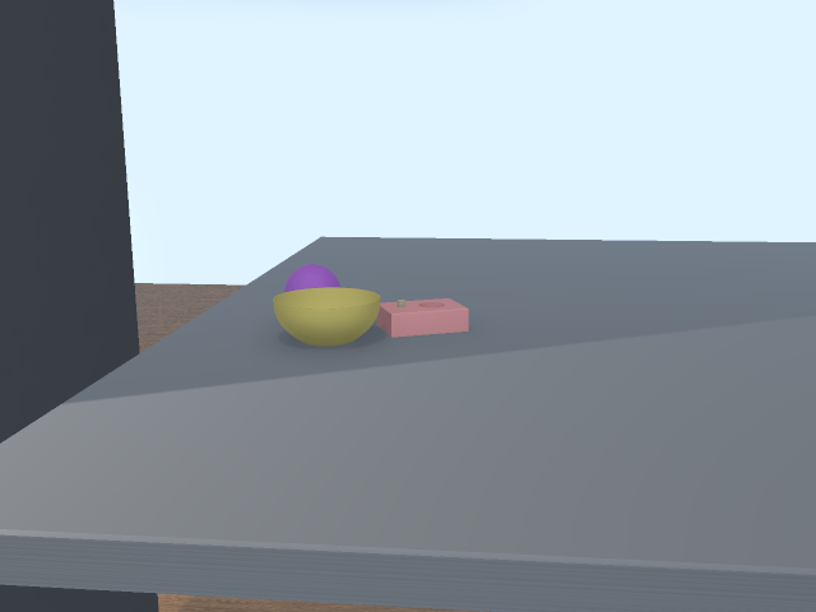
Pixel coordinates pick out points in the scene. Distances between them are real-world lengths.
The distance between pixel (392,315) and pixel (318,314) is 0.084 m.
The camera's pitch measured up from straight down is 78°.
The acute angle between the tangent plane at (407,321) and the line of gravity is 0°.
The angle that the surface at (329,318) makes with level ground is 81°.
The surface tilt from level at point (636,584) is 90°.
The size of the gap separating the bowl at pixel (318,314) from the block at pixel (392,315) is 0.011 m.
